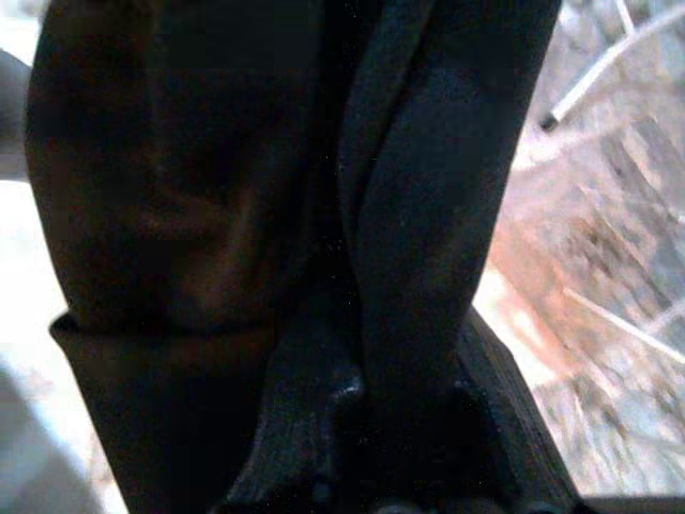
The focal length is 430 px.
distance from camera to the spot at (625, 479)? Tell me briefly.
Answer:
Around 101.8 centimetres.
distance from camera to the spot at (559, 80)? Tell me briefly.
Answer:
Around 101.1 centimetres.
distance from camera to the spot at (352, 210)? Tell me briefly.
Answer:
Around 6.0 centimetres.
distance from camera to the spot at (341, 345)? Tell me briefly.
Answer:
Around 6.2 centimetres.
